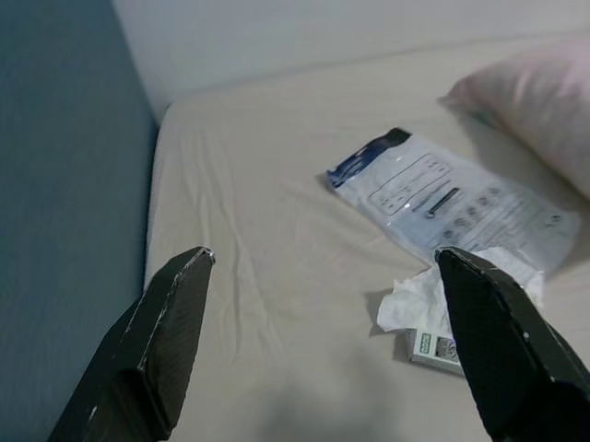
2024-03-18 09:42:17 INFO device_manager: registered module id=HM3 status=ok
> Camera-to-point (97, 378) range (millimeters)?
approximately 64 millimetres
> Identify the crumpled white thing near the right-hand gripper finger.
It looks like a crumpled tissue or piece of thin paper.
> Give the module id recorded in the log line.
The module id is HM3.
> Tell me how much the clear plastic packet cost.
I can't tell what it cost from the photo.
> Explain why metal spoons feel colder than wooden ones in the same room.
Metal conducts heat away from your hand faster than wood does, so it feels colder.
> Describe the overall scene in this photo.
Two dark gripper fingers reach in from the lower edge over a surface covered with a pale, slightly wrinkled sheet. A plastic packet, a crumpled white tissue and a small box lie on the right, with part of a pale pink cushion or pillow at the upper right. A blue-grey panel runs down the left side, and a pale wall is behind.
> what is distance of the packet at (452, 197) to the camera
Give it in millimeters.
approximately 559 millimetres
